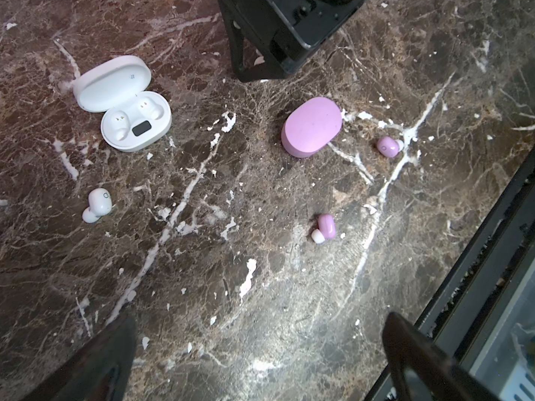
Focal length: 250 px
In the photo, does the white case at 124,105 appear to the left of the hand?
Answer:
yes
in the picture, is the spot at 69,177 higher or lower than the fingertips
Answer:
higher
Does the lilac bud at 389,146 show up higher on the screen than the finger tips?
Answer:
yes
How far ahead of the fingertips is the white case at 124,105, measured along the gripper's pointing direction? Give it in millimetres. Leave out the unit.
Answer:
163
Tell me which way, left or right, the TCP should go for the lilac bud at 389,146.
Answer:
right
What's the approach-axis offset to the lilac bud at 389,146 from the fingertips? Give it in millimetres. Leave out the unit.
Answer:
175
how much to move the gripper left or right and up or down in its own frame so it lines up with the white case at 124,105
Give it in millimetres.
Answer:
left: 111, then up: 45
